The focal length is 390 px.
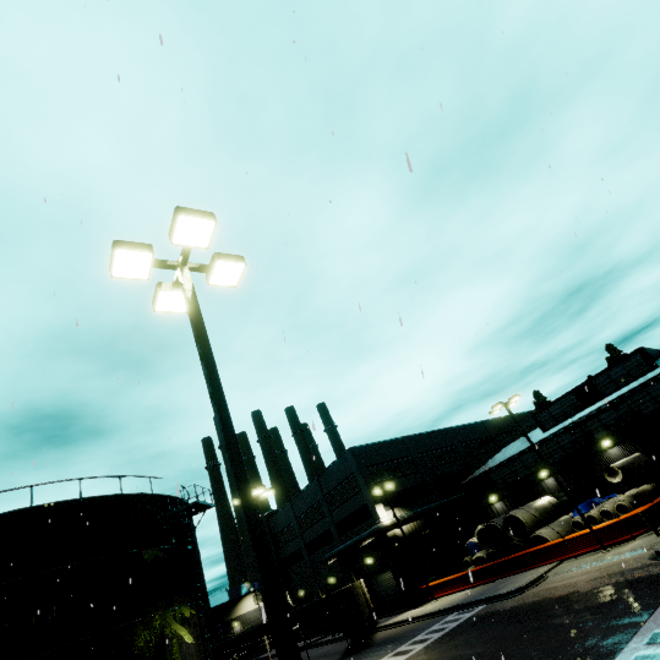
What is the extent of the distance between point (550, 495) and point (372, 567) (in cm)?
1821

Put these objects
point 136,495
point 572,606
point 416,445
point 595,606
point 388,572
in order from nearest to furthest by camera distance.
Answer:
1. point 595,606
2. point 572,606
3. point 136,495
4. point 388,572
5. point 416,445

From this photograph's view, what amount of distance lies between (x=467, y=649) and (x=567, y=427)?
74.7 ft

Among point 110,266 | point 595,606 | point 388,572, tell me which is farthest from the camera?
point 388,572

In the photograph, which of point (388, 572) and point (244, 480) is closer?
point (244, 480)

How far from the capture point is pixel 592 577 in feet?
63.3

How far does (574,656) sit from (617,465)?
62.8 ft

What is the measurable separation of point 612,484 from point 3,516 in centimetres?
3975

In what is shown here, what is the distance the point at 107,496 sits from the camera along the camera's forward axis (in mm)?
20145

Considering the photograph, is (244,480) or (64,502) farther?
(64,502)

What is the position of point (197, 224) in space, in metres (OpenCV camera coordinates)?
(-2.34, -1.83, 6.84)

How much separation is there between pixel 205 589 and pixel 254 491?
8.37 metres

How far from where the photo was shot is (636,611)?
12.8m

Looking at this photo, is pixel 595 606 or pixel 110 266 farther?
pixel 595 606

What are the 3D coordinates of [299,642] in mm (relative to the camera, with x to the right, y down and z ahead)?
(-4074, 40119, 48305)

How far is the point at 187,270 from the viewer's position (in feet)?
24.3

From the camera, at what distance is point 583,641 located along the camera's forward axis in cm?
1222

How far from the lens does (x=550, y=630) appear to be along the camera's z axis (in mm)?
14448

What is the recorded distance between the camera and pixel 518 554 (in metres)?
27.4

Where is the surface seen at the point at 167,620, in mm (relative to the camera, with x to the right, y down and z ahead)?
(-8103, 14363, 18365)

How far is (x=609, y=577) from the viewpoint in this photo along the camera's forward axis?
59.1ft

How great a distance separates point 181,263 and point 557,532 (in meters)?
32.4

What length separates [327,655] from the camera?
98.1 ft
